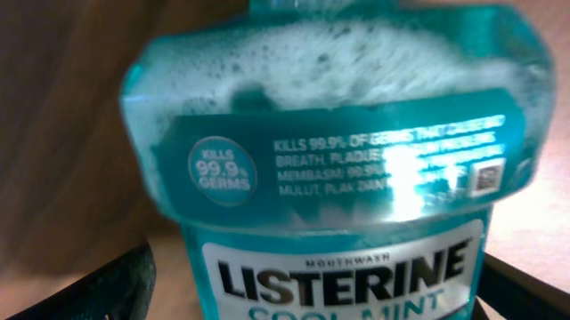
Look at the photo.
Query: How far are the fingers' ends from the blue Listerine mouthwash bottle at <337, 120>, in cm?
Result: 6.2
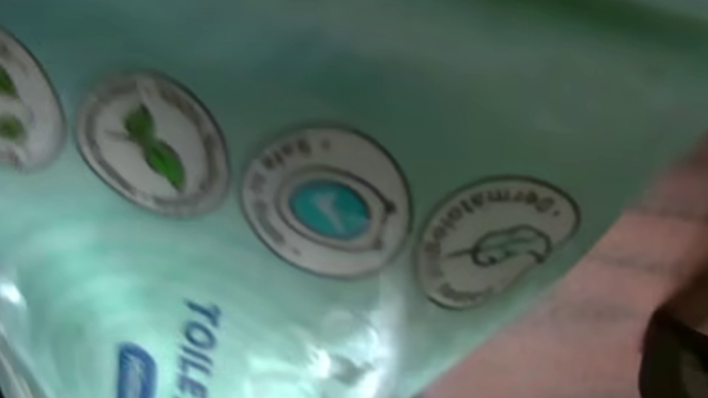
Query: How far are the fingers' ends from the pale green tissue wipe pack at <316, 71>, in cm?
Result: 5.4
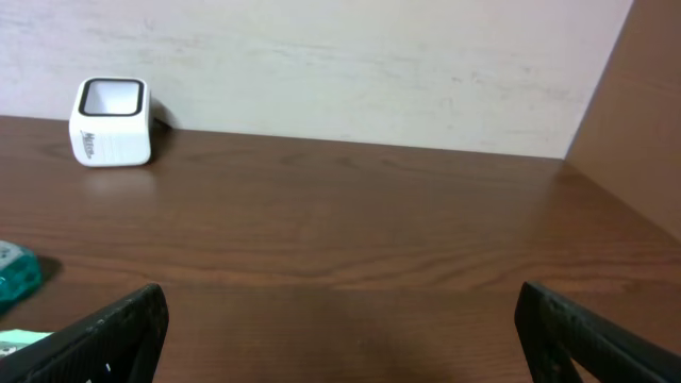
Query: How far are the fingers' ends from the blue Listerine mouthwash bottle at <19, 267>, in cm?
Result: 29.6
